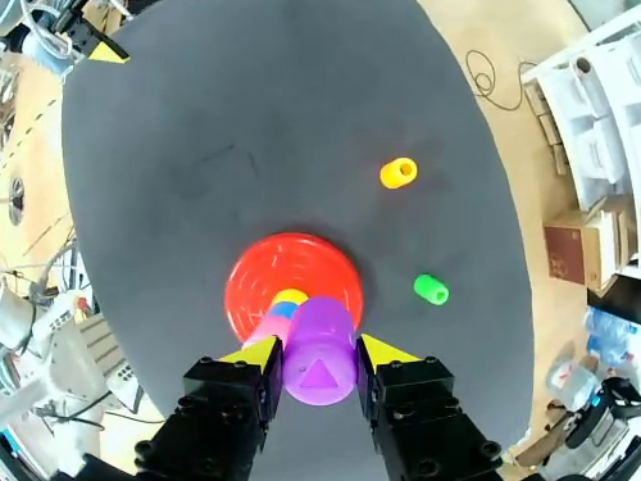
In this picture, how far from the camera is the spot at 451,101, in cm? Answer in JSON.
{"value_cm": 30.6}

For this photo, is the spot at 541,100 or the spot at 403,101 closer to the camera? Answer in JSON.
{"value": "spot at 403,101"}

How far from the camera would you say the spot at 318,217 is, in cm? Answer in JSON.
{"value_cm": 32.5}

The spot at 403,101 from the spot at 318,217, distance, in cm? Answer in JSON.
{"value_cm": 18.8}

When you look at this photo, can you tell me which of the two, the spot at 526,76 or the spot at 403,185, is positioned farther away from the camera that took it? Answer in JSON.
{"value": "spot at 526,76"}

